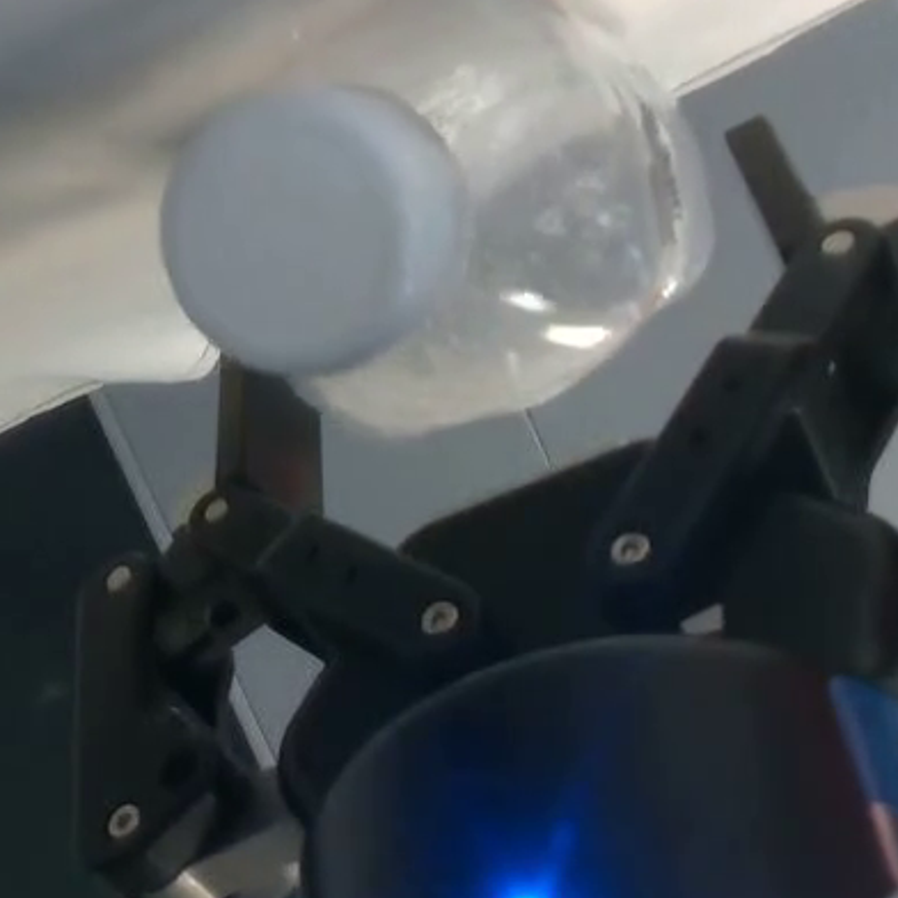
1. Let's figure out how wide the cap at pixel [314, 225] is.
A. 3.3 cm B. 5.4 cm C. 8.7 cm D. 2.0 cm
A
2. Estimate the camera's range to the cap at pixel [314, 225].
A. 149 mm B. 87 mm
A
